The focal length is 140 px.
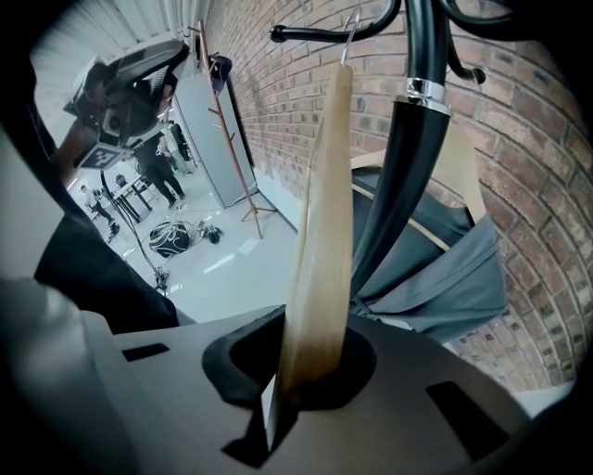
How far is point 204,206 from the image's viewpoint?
6.014 feet

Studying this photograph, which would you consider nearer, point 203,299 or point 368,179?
point 368,179

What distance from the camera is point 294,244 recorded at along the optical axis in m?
1.269

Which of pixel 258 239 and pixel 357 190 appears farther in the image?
pixel 258 239

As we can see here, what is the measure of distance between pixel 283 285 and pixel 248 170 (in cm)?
141.2

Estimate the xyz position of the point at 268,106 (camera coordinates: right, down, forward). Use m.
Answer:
(-0.174, -0.826, 0.700)

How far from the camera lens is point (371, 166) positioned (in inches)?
8.55

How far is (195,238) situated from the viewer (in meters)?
1.412

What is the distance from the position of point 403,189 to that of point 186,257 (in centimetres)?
174.8

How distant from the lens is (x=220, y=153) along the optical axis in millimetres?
1291

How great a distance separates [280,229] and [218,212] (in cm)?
93.3

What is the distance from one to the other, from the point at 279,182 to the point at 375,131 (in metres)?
0.966

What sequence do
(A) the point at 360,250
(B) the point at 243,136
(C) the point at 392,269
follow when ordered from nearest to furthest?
(A) the point at 360,250 < (C) the point at 392,269 < (B) the point at 243,136

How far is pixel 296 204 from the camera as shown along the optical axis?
108.4 cm

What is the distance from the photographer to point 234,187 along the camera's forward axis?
1625 mm

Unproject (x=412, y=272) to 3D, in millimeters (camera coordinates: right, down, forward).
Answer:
(226, 72, 218)

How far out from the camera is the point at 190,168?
8.968 feet

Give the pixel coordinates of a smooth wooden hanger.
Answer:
[324, 205]
